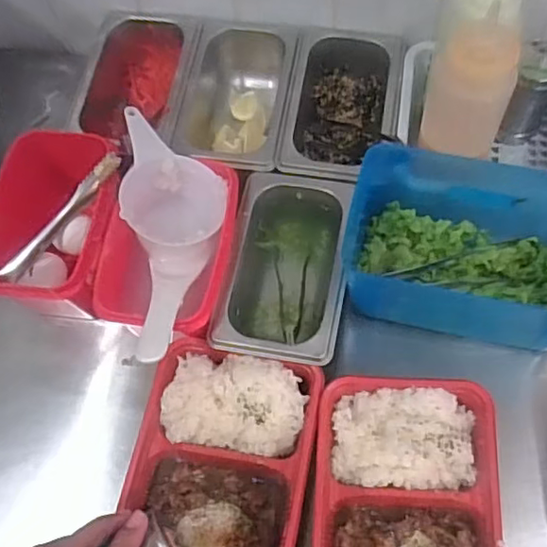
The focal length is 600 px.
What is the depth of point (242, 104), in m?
0.581
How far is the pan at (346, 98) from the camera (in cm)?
60.1
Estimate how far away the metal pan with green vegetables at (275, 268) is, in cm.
53.9
